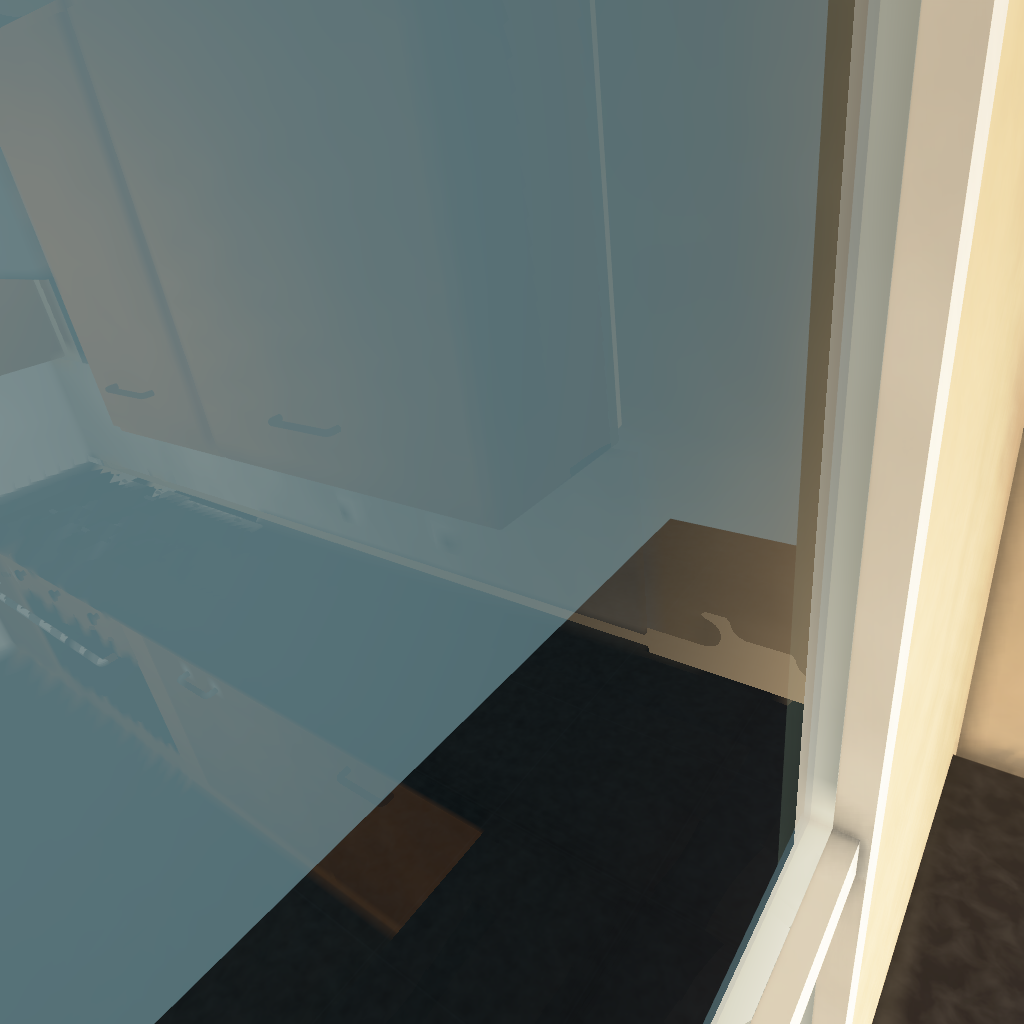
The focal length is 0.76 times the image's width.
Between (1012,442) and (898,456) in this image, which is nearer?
(898,456)

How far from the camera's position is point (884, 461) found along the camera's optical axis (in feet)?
1.384

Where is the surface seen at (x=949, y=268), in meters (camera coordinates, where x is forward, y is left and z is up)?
(0.361, -0.214, 0.119)

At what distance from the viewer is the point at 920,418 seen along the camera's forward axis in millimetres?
400

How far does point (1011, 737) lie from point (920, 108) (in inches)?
64.26

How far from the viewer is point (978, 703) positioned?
1.566 meters

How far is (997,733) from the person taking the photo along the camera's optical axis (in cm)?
157.0

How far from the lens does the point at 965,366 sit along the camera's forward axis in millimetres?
532

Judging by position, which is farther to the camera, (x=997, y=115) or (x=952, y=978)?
(x=952, y=978)

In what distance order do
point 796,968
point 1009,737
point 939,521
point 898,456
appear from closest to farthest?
point 898,456, point 796,968, point 939,521, point 1009,737

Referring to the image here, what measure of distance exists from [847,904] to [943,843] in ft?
3.199

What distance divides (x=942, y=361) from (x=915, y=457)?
0.182ft

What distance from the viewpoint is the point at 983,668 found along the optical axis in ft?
5.005

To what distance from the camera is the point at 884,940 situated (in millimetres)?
996

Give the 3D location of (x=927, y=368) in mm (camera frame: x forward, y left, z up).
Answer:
(387, -218, 75)

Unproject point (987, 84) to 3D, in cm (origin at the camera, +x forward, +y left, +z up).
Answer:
(33.3, -21.5, 19.3)

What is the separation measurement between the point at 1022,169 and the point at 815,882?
567mm

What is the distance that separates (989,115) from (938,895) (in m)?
1.361

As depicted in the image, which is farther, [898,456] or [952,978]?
[952,978]

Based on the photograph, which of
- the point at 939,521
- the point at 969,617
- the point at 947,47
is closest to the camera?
the point at 947,47

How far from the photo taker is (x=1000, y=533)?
4.441 feet

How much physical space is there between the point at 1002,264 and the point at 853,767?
1.360 ft

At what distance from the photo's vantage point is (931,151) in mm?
345
